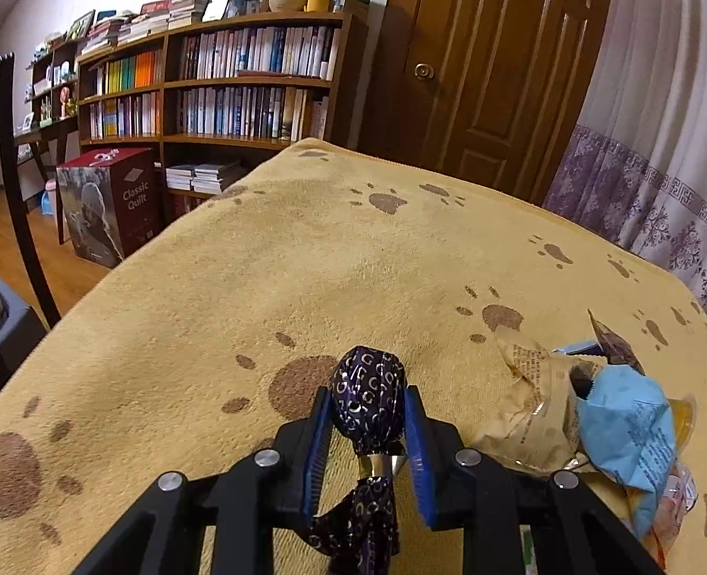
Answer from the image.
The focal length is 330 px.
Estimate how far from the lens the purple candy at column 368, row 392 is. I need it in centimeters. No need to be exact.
11 cm

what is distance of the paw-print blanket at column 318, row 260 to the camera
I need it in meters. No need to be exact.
0.24 m

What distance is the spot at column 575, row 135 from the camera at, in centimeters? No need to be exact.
83 cm

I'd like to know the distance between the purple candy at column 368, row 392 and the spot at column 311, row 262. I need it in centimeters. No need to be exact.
14 cm

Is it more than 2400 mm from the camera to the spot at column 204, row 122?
No

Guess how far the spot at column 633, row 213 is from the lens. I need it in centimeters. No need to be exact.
70 cm

